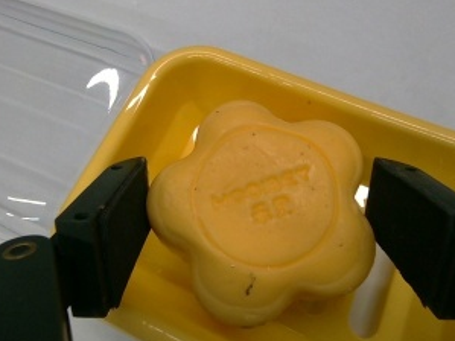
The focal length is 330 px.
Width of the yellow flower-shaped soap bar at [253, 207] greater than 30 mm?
yes

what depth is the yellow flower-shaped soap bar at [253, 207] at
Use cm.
7.5 cm

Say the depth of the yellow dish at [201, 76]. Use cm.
11.8 cm

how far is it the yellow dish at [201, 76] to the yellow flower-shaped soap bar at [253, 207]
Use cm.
6.2 cm

